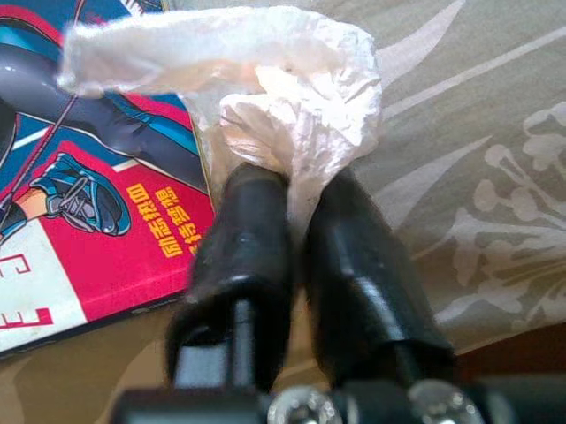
How far does the spot at pixel (96, 253) sit from the spot at pixel (322, 122)?
A) 0.009 meters
B) 0.018 meters
C) 0.080 meters
D) 0.038 meters
Answer: C)
Depth to the spot at pixel (65, 230), please.
A) 0.196 meters
B) 0.109 meters
C) 0.061 meters
D) 0.351 meters
Answer: B)
how far is it the spot at pixel (65, 230) to the spot at pixel (267, 71)
A) 0.080 meters
B) 0.150 meters
Answer: A)
what is distance of the spot at pixel (96, 253) to the camera
A) 0.030 meters
B) 0.107 meters
C) 0.046 meters
D) 0.070 meters
Answer: B)
How far is the spot at pixel (267, 71) from where the picture was taken?
A) 0.233 meters
B) 0.076 meters
C) 0.133 meters
D) 0.408 meters
Answer: B)
How far from the camera would you say the spot at pixel (322, 122) is?
A) 0.018 meters
B) 0.067 meters
C) 0.035 meters
Answer: B)
In terms of depth, which comes first from the camera: the spot at pixel (159, 187) or the spot at pixel (238, 64)?
A) the spot at pixel (159, 187)
B) the spot at pixel (238, 64)
Answer: B)
Could you estimate how far the spot at pixel (195, 114) is from the camera?
A) 0.089 meters
B) 0.160 meters
Answer: A)
